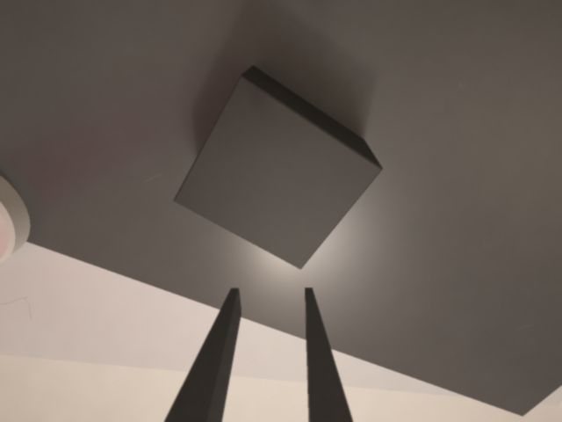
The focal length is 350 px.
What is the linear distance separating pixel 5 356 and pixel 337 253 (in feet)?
5.506

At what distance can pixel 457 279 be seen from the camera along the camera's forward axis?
294 millimetres

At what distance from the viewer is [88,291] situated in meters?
0.315

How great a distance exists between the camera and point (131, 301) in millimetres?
319

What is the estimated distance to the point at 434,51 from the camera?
21.7 centimetres

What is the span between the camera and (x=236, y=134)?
18.4cm

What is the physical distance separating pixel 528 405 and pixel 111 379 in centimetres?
150.9

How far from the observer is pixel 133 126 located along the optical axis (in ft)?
0.802

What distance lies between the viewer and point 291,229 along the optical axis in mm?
209

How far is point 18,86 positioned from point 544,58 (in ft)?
1.111

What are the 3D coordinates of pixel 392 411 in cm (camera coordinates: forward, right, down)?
(146.3, 46.2, 83.1)

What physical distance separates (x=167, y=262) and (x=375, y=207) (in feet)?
0.578

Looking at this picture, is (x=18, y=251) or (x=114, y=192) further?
(x=18, y=251)

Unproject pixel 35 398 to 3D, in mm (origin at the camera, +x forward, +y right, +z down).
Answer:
(1510, -1054, 805)

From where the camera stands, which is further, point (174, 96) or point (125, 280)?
point (125, 280)

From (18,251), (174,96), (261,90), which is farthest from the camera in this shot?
(18,251)

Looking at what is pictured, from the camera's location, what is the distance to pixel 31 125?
247mm
